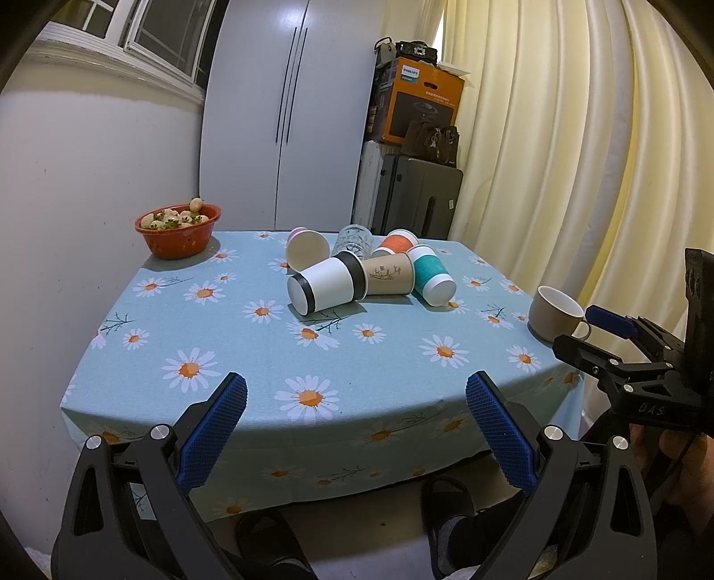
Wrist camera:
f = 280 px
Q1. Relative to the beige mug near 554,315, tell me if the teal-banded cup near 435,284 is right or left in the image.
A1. left

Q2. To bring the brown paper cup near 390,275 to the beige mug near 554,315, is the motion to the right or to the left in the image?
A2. right

